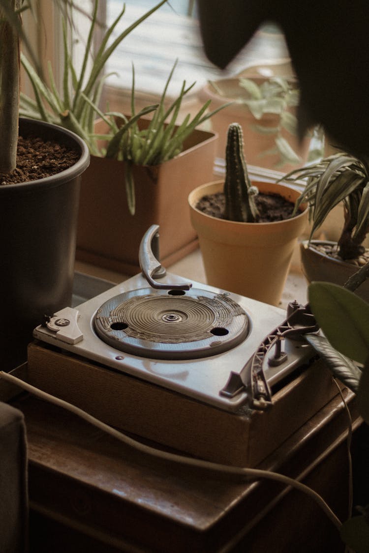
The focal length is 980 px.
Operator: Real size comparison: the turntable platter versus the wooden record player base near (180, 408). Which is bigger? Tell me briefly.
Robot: The wooden record player base is the larger one.
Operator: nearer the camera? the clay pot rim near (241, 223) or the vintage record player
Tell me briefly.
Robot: The vintage record player is nearer the lens.
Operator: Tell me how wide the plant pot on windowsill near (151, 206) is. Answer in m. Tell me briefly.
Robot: My estimate is 0.2 m.
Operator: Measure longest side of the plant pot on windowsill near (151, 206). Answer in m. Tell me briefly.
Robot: My estimate is 0.3 m.
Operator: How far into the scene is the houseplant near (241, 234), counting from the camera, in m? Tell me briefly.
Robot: The houseplant near (241, 234) sits about 1.4 m away.
